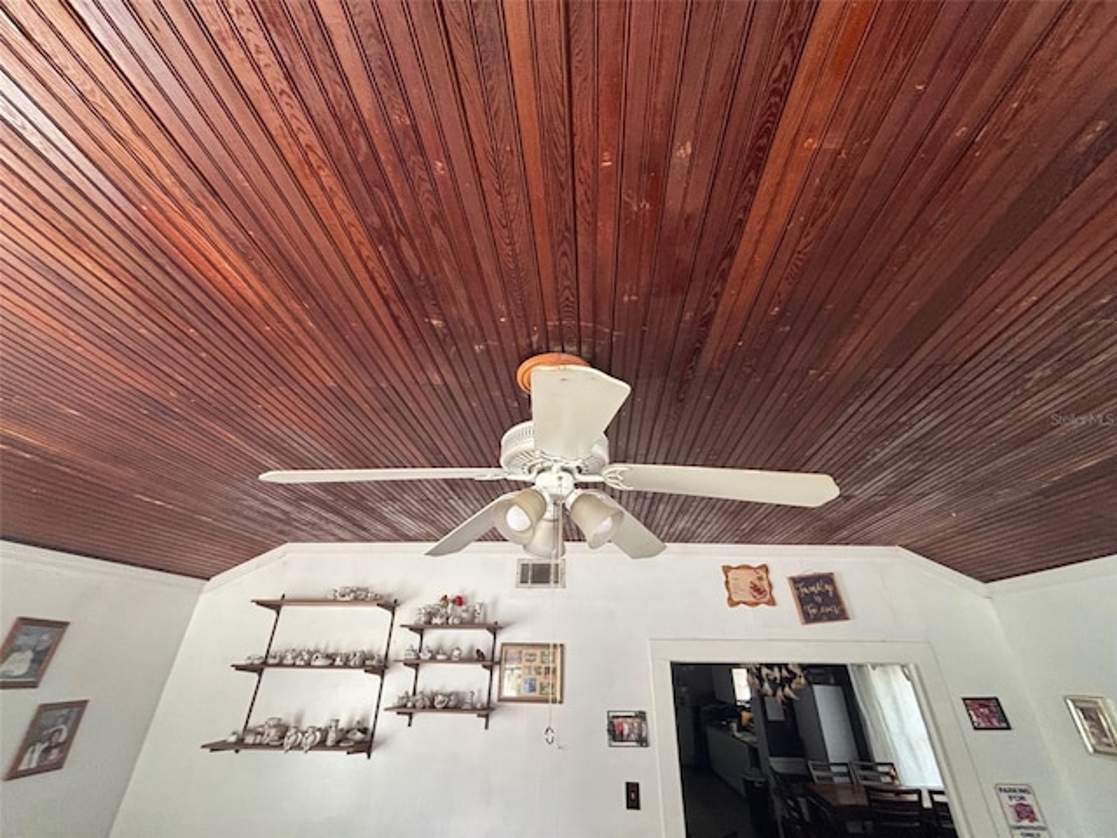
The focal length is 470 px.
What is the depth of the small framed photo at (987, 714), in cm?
275.4
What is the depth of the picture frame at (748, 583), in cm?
318.9
